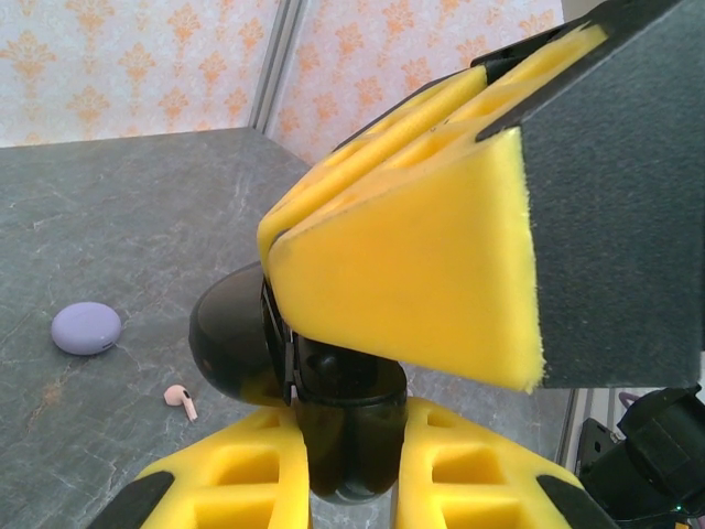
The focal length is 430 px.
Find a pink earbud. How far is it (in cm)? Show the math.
Position in the image: (180, 400)
Endpoints: (166, 389), (195, 409)
Apparent size = √((195 − 166)² + (409 − 389)²) = 35 px
Real size ≈ 2.8 cm
Depth = focal length × real size ÷ apparent size = 430 × 2.8 ÷ 35 = 34.4 cm
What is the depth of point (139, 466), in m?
0.297
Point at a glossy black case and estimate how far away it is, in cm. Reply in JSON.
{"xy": [231, 336], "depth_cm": 6.9}
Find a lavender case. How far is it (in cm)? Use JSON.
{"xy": [86, 327], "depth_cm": 34.5}
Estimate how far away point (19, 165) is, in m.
0.500
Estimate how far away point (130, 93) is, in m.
0.638
